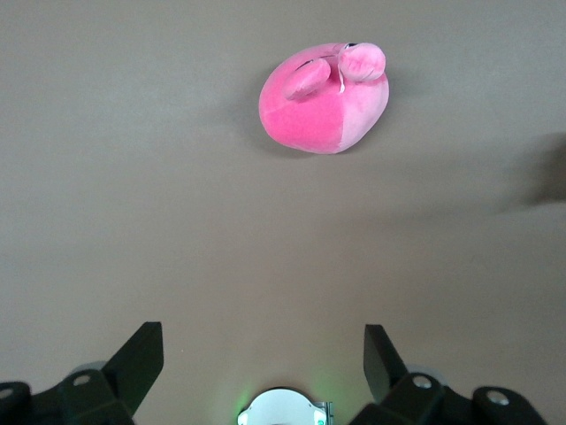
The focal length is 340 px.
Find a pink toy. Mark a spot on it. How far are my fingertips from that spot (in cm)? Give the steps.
Where the fingertips would meet: pixel (264, 346), depth ≈ 16.4 cm
Pink toy: pixel (325, 96), depth ≈ 41.0 cm
Ahead = object depth - fingertip depth = 41.0 - 16.4 = 24.6 cm
Right of the fingertips ≈ 5.7 cm
Down from the fingertips ≈ -20.5 cm
Distance = sqrt(ahead^2 + right^2 + down^2) = sqrt(24.6^2 + 5.7^2 + (-20.5)^2) = 32.5 cm
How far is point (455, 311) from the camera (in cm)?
61.1
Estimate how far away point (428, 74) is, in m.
0.521
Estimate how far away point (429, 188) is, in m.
0.563
